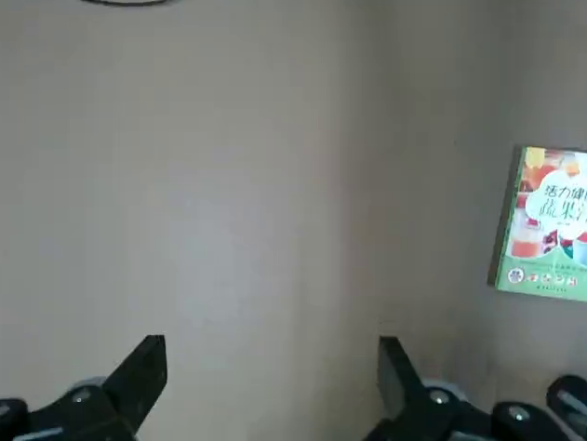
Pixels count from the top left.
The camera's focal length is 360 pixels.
measured depth of the point at [429, 150] (inches)	23.1
depth at the point at [204, 256] (inches)	24.2
the point at [539, 218] depth value (inches)	23.2
